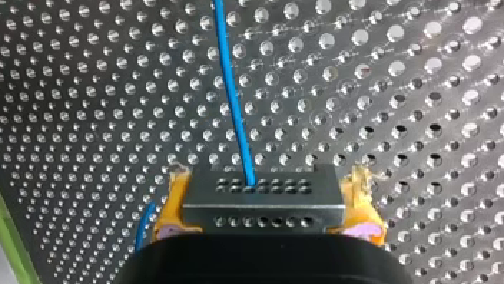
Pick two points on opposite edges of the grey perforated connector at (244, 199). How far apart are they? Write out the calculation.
Physical size ≈ 4.4 cm
Edges: (182, 199), (342, 199)
Apparent size = 342 - 182 = 160 px
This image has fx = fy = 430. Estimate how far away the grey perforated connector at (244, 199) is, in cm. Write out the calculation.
Depth = focal length * physical size / apparent size = 430 * 4.4 / 160 = 11.8 cm
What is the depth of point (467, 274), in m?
0.30
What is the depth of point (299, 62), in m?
0.28
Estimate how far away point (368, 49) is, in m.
0.26
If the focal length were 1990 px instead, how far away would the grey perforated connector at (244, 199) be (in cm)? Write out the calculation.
Depth = focal length * physical size / apparent size = 1990 * 4.4 / 160 = 54.7 cm
